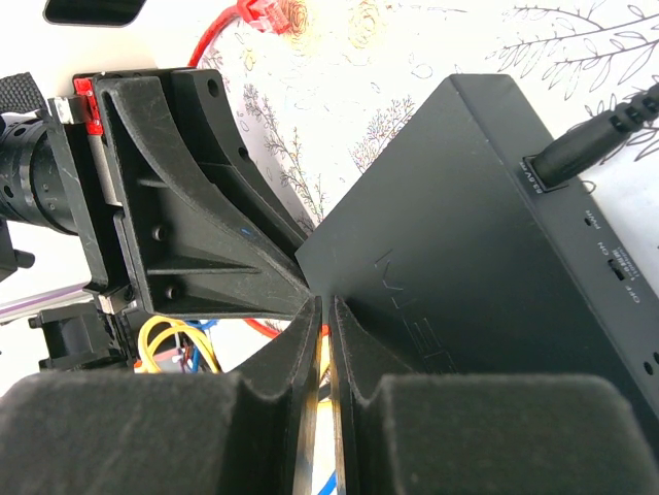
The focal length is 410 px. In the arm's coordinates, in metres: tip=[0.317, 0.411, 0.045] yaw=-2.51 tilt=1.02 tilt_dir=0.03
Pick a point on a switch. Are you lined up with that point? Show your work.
Switch: pixel (463, 268)
Where the gripper would land if it went straight down: (335, 301)
Error right in the picture ~ 0.052 m
Error up in the picture ~ 0.031 m
Picture right, in the arm's axes = (cos(yaw), sin(yaw)) = (cos(-2.51), sin(-2.51)) = (-0.807, -0.590)
Picture up, in the arm's axes = (-sin(yaw), cos(yaw)) = (0.590, -0.807)
Move = error right * picture right + error up * picture up = 0.052 * (-0.807, -0.590) + 0.031 * (0.590, -0.807) = (-0.024, -0.056) m
New position = tip + move = (0.317, 0.411) + (-0.024, -0.056) = (0.293, 0.355) m
Length of the move = sqrt((-0.024)**2 + (-0.056)**2) = 0.061 m
Lined up (within 0.02 m)? 0.061 >= 0.02, so no
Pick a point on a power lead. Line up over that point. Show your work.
Power lead: pixel (587, 144)
Where the gripper would land if it went straight down: (335, 301)
Error right in the picture ~ 0.072 m
Error up in the picture ~ 0.063 m
Picture right, in the arm's axes = (cos(yaw), sin(yaw)) = (cos(-2.51), sin(-2.51)) = (-0.807, -0.590)
Picture up, in the arm's axes = (-sin(yaw), cos(yaw)) = (0.590, -0.807)
Move = error right * picture right + error up * picture up = 0.072 * (-0.807, -0.590) + 0.063 * (0.590, -0.807) = (-0.021, -0.093) m
New position = tip + move = (0.317, 0.411) + (-0.021, -0.093) = (0.296, 0.318) m
Length of the move = sqrt((-0.021)**2 + (-0.093)**2) = 0.095 m
Lined up already (within 0.02 m)? 0.095 >= 0.02, so no
